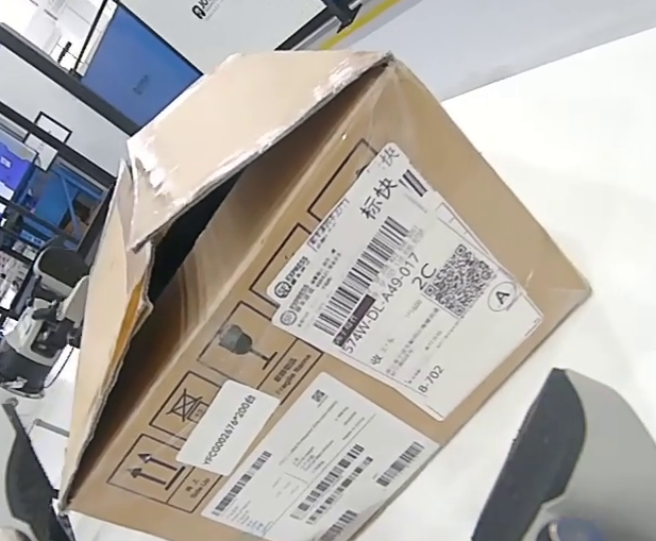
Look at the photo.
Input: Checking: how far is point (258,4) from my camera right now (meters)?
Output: 3.145 m.
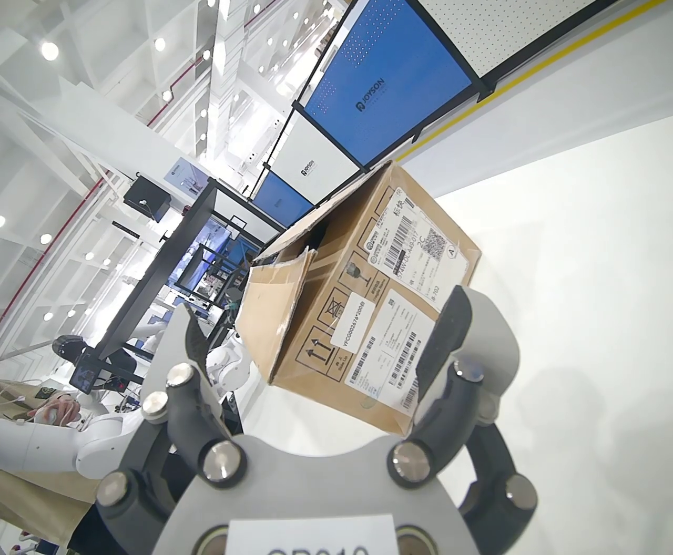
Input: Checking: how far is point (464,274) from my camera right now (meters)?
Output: 0.292 m.
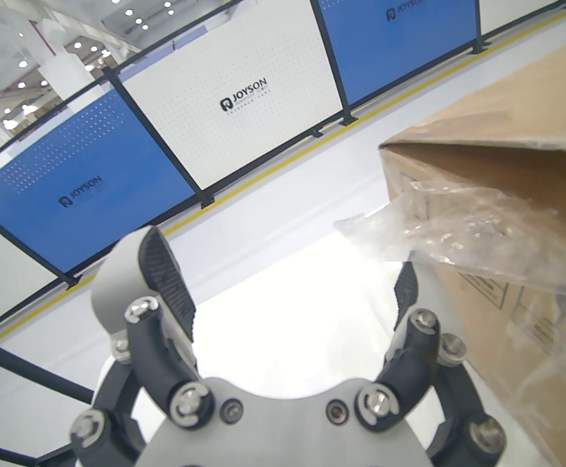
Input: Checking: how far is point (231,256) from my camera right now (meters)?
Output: 1.567 m.
